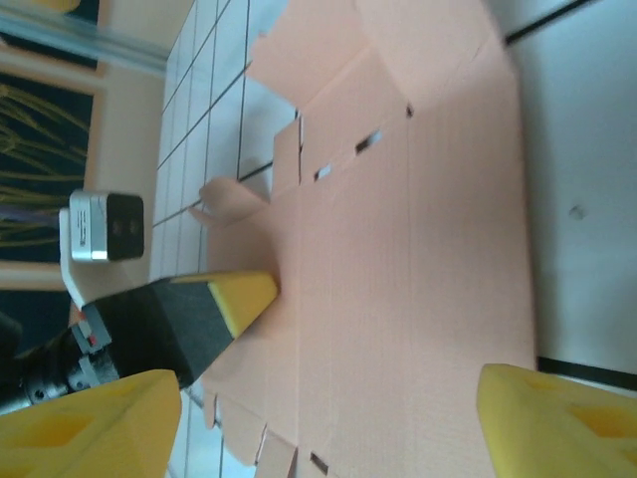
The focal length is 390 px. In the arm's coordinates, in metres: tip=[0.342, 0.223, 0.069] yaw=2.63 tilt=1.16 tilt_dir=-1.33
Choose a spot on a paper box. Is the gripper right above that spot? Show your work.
Paper box: pixel (390, 233)
Going straight down, the gripper lands at: (485, 376)
Error right in the image ~ -0.036 m
Error up in the image ~ 0.056 m
Image right, in the arm's axes = (cos(yaw), sin(yaw)) = (cos(2.63), sin(2.63)) = (-0.872, 0.490)
Image up, in the arm's axes = (-sin(yaw), cos(yaw)) = (-0.490, -0.872)
Move = error right * image right + error up * image up = -0.036 * (-0.872, 0.490) + 0.056 * (-0.490, -0.872) = (0.004, -0.066) m
New position = tip + move = (0.342, 0.223) + (0.004, -0.066) = (0.346, 0.157) m
Distance to move = sqrt(0.004**2 + (-0.066)**2) = 0.066 m
Lined up (within 0.02 m)? 0.066 >= 0.02, so no
